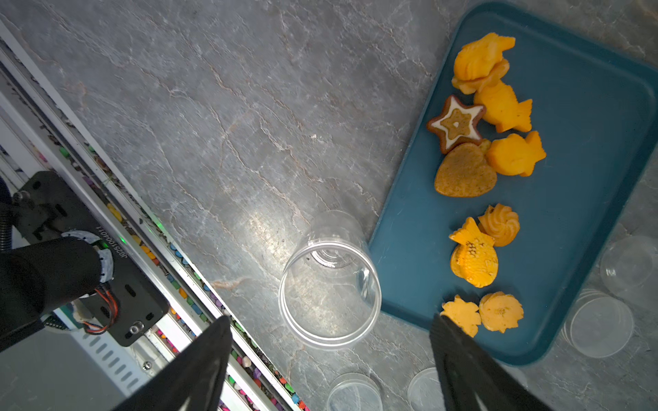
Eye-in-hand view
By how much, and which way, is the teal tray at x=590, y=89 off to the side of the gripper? right by 256 millimeters
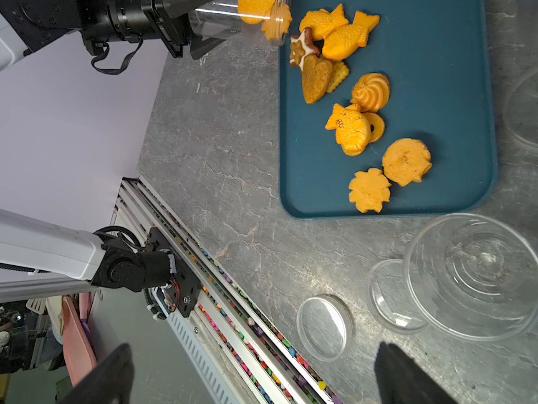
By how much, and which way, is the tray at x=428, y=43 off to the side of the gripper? right by 169 millimeters
